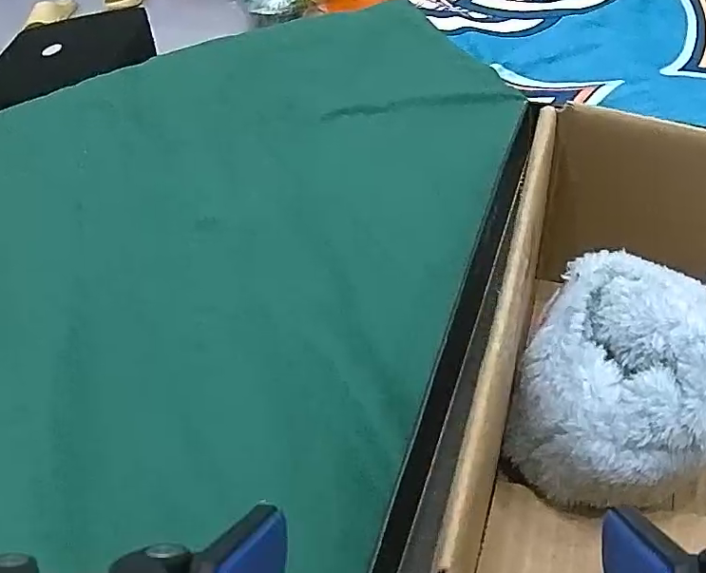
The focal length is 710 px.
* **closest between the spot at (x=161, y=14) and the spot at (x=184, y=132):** The spot at (x=184, y=132).
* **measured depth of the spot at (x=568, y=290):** 22.8 centimetres.
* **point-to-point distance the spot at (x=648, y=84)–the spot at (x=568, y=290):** 30.6 centimetres.
